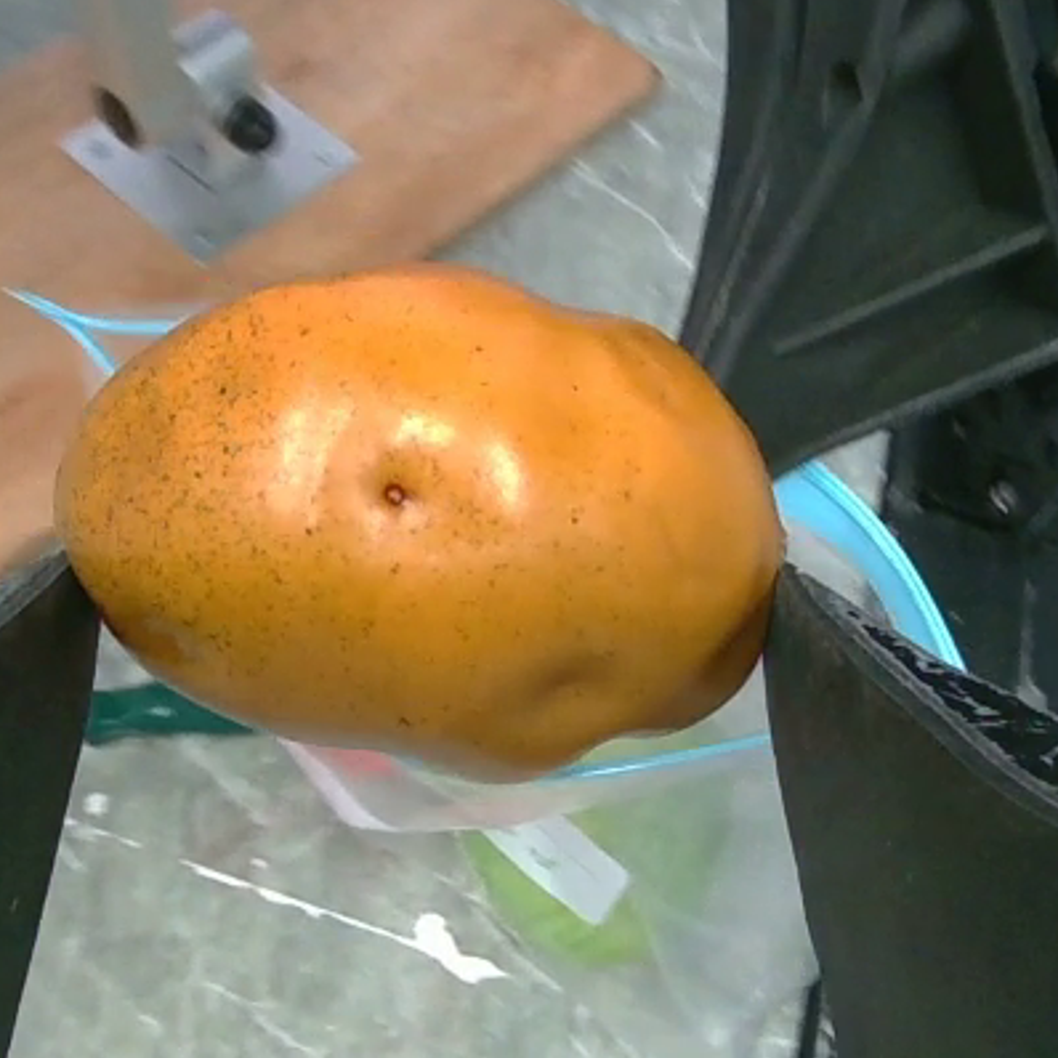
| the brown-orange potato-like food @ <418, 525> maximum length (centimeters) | 8.0 |
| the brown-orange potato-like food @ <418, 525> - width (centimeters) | 5.4 |
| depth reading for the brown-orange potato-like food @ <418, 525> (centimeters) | 11.5 |
